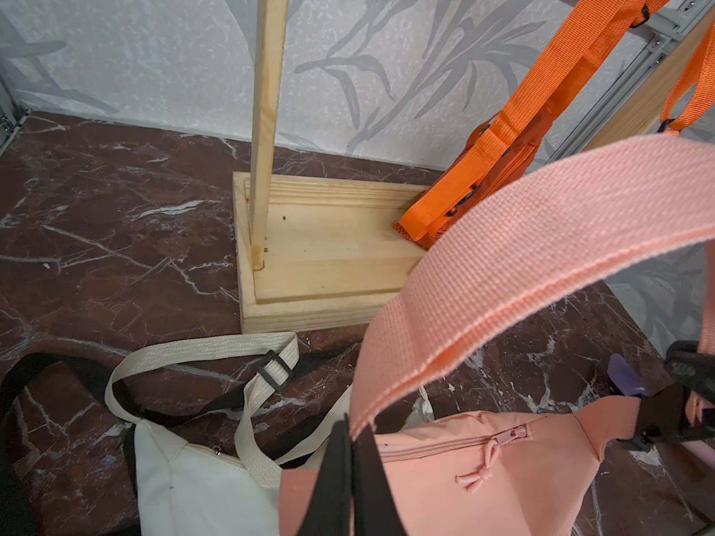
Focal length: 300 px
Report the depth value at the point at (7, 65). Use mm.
roughly 447 mm
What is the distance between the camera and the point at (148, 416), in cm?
roughly 28.8 cm
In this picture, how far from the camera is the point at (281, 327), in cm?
roughly 37.3 cm
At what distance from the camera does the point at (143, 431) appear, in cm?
roughly 24.9 cm
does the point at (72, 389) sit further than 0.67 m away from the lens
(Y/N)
N
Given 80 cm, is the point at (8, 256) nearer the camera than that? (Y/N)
Y
